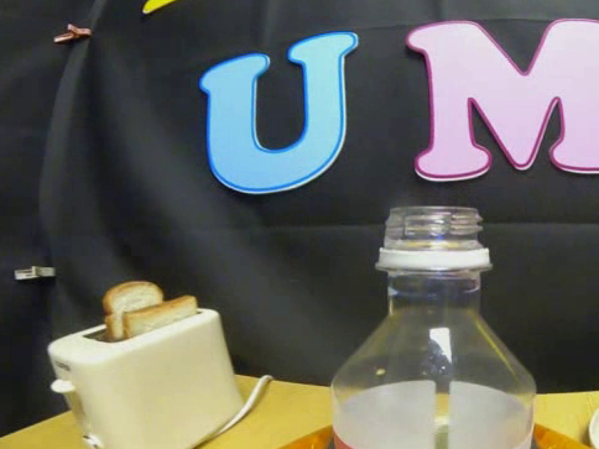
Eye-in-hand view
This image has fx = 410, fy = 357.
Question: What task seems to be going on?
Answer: Unclear, possibly handling the bottle

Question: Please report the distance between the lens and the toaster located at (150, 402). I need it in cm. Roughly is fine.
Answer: 37 cm.

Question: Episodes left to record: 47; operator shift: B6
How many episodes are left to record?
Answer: There are 47 episodes left to record.

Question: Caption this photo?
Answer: A toaster with bread and an open clear plastic bottle stand in front of a black backdrop with colourful letters.

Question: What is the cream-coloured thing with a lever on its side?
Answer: It is a toaster.

